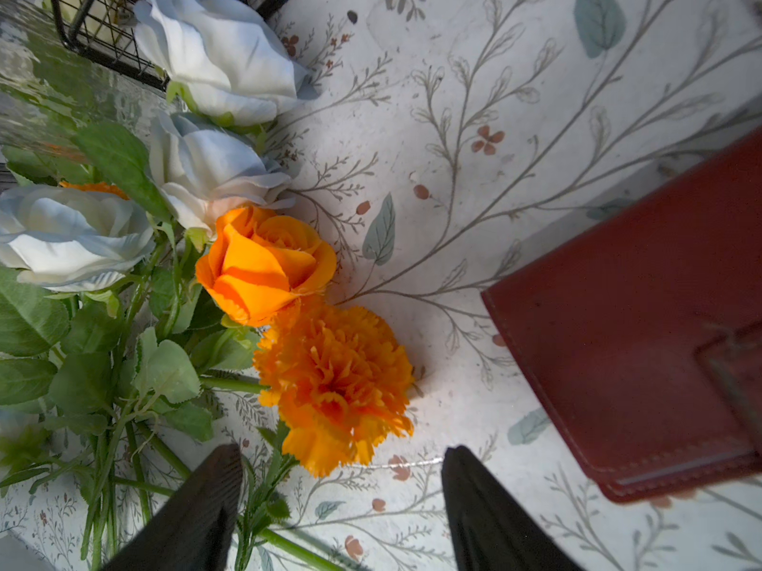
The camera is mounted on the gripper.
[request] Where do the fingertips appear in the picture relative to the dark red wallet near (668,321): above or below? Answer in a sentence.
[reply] The fingertips appear below the dark red wallet near (668,321) in the picture.
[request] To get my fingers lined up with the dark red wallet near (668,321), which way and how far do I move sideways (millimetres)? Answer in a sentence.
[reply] With respect to the gripper tips, the lateral displacement of the dark red wallet is 95 mm to the right.
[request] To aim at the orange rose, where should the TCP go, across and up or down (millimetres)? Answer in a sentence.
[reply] In the plane at right angles to the fingers, the tool must move to align with the orange rose by 35 mm to the left and 32 mm up.
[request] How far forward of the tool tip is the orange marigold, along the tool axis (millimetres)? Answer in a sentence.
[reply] Counting only the direction the gripper points, the orange marigold is ahead of the jaw tips by 36 mm.
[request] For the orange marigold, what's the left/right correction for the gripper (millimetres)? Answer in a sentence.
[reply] With respect to the gripper tips, the lateral displacement of the orange marigold is 4 mm to the left.
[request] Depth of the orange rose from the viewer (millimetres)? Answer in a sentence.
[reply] Relative to the camera, the orange rose sits at a depth of 139 mm.
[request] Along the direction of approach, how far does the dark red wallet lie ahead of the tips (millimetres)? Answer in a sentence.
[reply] Only counting the approach direction, the dark red wallet is forward of the fingertip plane by 17 mm.
